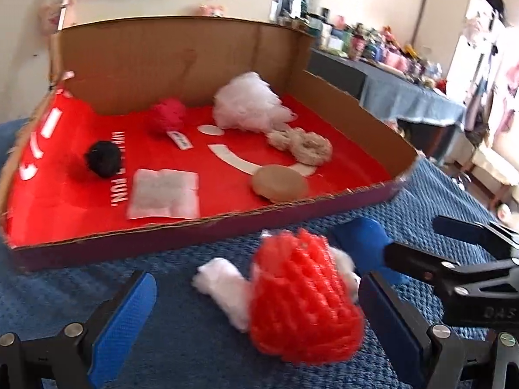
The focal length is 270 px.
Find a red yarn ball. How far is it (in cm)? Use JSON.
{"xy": [166, 116], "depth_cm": 28.9}
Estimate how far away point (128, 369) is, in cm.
11.7
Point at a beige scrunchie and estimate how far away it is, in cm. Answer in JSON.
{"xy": [310, 148], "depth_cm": 30.4}
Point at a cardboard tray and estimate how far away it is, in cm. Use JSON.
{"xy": [125, 65], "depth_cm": 29.6}
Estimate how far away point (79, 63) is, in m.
0.26
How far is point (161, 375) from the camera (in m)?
0.12
